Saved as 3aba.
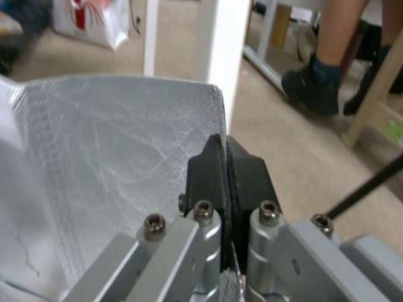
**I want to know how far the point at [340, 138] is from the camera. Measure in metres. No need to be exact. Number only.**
0.91

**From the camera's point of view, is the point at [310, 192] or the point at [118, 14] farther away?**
point at [118, 14]

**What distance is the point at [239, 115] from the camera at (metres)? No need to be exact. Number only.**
0.89

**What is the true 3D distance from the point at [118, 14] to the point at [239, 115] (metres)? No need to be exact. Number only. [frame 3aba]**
0.71

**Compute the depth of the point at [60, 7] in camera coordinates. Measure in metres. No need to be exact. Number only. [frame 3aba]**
1.08

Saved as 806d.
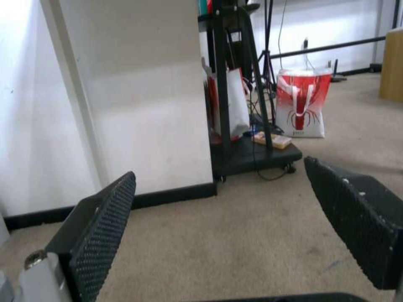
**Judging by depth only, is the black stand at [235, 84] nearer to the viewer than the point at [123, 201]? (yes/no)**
No.

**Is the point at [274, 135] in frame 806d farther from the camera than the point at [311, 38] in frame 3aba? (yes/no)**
No.

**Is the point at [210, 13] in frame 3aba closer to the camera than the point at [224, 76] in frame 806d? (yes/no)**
Yes.

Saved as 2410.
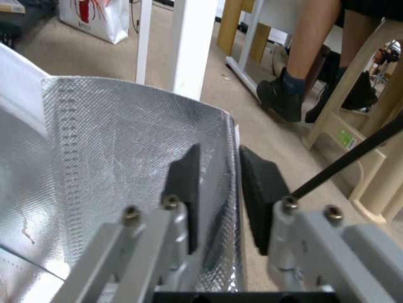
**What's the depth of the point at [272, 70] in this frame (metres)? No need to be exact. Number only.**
1.78

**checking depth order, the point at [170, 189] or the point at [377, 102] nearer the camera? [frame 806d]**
point at [170, 189]

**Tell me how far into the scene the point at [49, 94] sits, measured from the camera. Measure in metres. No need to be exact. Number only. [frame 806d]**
0.76

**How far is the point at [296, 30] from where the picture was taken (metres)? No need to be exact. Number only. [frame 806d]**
2.74

